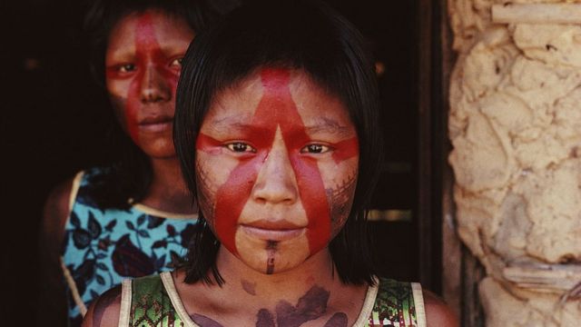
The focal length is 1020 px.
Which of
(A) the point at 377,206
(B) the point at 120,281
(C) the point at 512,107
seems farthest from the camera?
(A) the point at 377,206

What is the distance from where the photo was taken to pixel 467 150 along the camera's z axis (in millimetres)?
2242

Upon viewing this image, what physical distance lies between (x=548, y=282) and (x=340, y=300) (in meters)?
0.44

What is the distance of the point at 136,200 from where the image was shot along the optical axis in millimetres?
2684

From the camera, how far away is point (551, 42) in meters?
2.10

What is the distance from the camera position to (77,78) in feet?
14.4

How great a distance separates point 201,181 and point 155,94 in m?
0.59

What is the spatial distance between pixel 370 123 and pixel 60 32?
111 inches

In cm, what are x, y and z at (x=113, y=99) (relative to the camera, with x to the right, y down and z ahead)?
(-43, -16, 248)

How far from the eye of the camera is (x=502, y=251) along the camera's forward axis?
2.18 meters

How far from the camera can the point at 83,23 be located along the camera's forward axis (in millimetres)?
2705

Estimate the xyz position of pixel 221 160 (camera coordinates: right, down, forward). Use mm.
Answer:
(-125, -6, 1833)

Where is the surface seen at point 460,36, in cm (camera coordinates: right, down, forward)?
(38, -29, 230)

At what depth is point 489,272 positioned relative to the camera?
7.36ft

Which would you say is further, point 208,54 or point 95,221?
point 95,221

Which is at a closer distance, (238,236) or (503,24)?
(238,236)

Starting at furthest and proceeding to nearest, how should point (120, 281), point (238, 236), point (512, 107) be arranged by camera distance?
1. point (120, 281)
2. point (512, 107)
3. point (238, 236)

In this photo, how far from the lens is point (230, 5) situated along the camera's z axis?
256 centimetres

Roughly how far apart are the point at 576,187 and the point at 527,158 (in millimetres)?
116

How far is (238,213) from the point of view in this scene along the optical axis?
182 cm

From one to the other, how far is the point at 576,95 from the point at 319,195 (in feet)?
2.10

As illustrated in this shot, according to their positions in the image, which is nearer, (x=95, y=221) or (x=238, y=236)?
(x=238, y=236)

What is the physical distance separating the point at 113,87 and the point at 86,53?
1.10 feet
